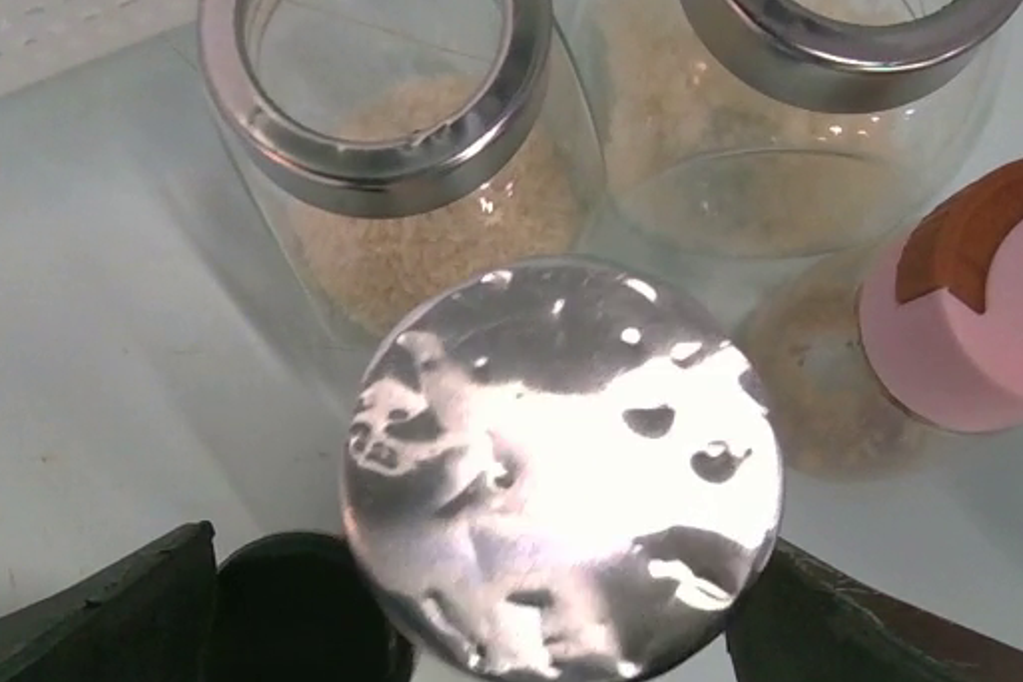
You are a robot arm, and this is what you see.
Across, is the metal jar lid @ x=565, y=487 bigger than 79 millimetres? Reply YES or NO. NO
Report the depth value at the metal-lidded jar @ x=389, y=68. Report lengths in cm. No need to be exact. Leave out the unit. 17
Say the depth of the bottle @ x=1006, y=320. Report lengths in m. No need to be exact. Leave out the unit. 0.15
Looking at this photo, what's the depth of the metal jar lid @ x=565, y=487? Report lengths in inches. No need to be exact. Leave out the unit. 4
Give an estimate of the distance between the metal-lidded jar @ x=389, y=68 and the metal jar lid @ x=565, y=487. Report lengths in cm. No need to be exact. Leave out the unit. 10
